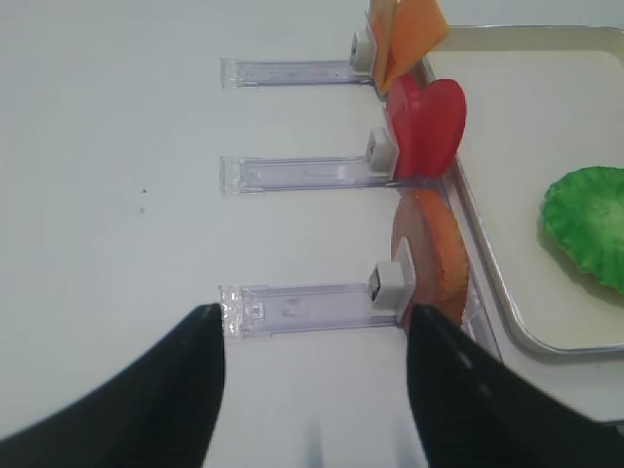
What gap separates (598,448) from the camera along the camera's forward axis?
0.062 metres

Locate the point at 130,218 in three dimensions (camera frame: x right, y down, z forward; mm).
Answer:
(-144, 5, 378)

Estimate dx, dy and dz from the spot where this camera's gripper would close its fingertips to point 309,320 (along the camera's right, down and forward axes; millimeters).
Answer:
(-3, 48, 215)

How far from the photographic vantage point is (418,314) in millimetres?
110

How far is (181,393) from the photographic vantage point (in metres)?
0.087

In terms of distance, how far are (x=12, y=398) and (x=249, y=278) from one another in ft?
0.535

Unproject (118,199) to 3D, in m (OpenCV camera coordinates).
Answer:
(-0.158, -0.011, 0.389)

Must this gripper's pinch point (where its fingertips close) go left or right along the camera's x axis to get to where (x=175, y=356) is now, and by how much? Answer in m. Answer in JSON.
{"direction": "left", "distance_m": 0.027}

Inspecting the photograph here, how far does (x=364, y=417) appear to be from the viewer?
0.984ft

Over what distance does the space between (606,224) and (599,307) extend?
6.7 cm

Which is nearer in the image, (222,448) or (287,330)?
(222,448)

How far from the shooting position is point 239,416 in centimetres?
29.7

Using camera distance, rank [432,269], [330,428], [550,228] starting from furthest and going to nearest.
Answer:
[550,228], [330,428], [432,269]

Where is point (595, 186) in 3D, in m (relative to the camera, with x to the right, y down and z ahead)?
(0.233, -0.022, 0.398)

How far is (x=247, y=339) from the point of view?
0.326m

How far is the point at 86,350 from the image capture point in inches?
12.41

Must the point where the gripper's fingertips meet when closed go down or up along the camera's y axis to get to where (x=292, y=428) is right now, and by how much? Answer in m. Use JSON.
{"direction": "down", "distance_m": 0.104}

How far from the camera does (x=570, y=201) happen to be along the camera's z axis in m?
0.389

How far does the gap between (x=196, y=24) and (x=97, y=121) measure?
17.3 centimetres

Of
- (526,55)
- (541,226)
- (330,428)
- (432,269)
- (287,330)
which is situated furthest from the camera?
(526,55)

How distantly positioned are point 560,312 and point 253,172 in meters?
0.264

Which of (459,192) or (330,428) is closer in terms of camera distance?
(330,428)

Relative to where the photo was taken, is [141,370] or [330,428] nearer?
[141,370]

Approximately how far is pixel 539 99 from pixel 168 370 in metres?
0.497

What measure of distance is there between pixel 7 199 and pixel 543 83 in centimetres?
51.3

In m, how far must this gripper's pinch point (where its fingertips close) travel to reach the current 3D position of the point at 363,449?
0.206

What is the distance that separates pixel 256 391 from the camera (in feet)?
1.004
